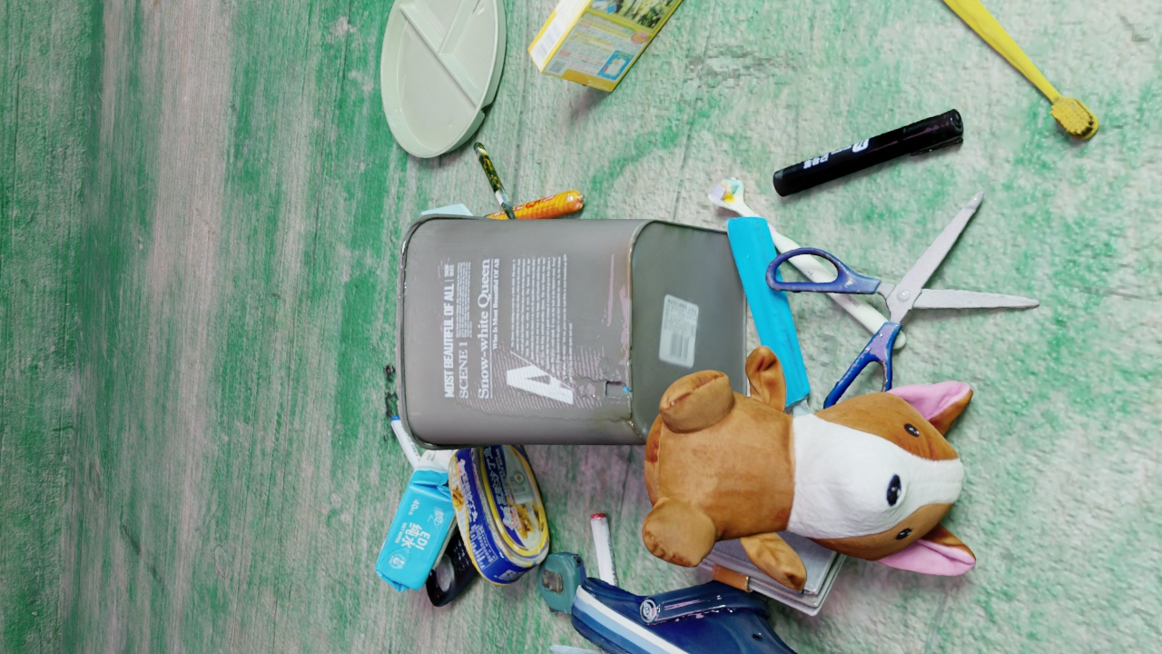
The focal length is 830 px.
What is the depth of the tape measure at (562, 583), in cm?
78.6
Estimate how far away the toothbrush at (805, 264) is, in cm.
59.7
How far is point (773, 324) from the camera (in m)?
0.594
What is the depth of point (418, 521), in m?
0.853
